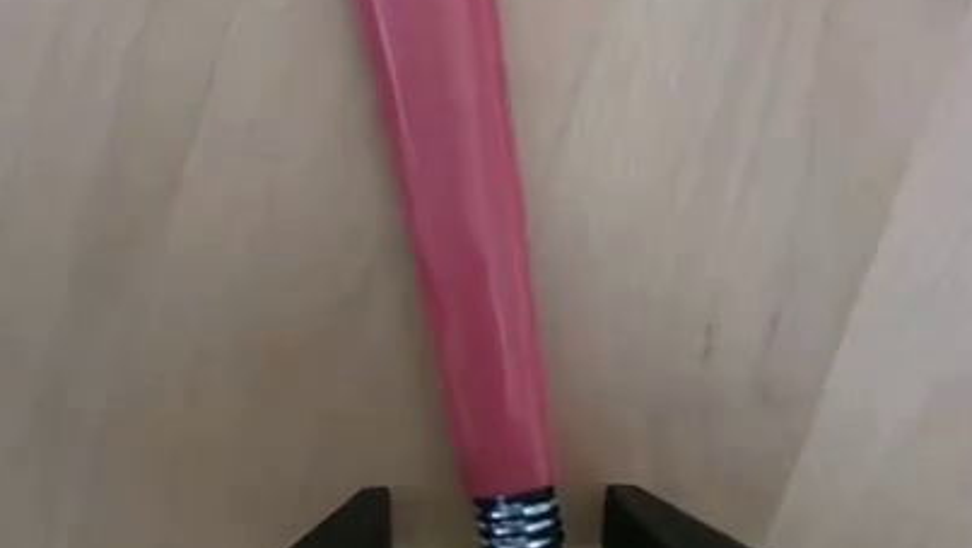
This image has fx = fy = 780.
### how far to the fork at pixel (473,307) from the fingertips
1.2 inches.

